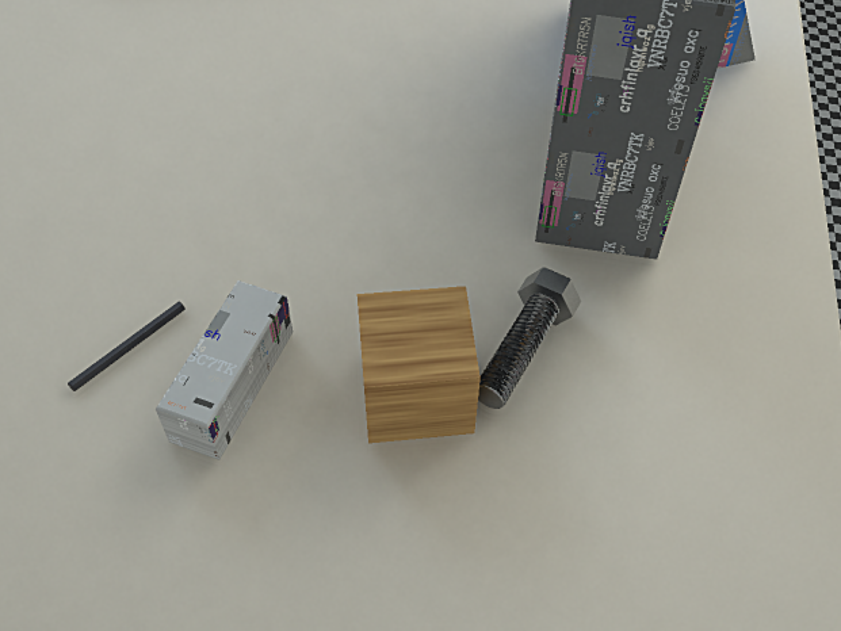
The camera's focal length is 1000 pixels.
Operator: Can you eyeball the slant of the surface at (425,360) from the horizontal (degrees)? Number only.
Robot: 0
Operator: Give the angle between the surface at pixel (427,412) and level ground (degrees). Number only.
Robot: 90
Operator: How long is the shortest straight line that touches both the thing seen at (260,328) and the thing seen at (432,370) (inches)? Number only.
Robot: 1
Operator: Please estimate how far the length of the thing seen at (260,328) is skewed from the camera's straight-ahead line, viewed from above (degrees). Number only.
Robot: 21
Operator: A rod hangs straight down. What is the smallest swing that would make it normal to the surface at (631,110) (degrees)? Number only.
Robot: 90
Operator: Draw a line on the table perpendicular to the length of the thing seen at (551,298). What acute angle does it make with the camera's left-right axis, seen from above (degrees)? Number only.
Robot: 29
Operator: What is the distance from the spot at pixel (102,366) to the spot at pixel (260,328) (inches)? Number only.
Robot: 2
